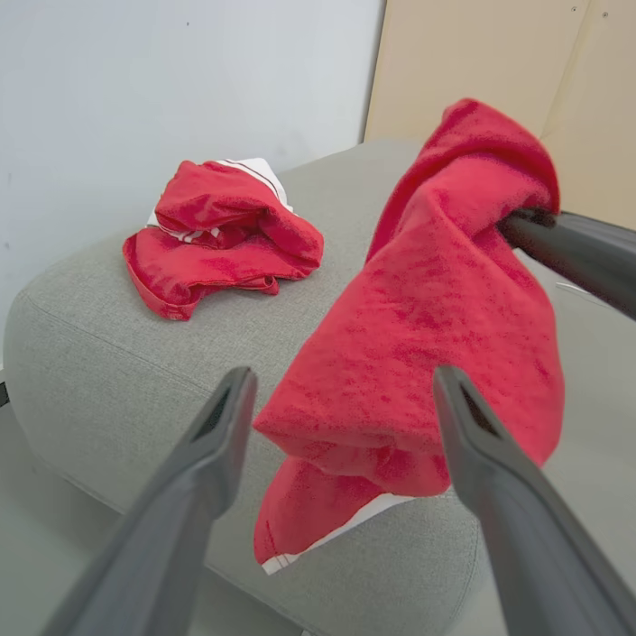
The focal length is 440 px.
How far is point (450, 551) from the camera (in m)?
0.337
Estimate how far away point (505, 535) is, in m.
0.069
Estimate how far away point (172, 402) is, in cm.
37.9
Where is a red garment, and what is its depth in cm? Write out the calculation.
Pixel: (263, 249)
Endpoints: (157, 313), (273, 190)
Size in pixels = √((273 − 157)² + (313 − 190)²) = 169 px
Physical size ≈ 16.5 cm
Depth = focal length × physical size / size in pixels = 440 × 16.5 / 169 = 43.0 cm
